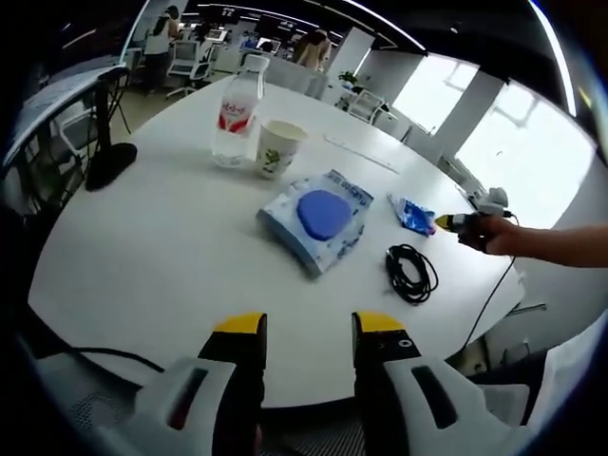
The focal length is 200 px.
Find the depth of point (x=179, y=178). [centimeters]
About 23.2 cm

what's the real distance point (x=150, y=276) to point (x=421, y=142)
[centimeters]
About 186.5 cm

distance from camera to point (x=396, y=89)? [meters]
About 3.544 m

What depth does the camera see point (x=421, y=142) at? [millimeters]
About 1425 mm

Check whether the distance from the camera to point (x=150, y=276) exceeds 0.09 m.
Yes

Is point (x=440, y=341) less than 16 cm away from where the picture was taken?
No

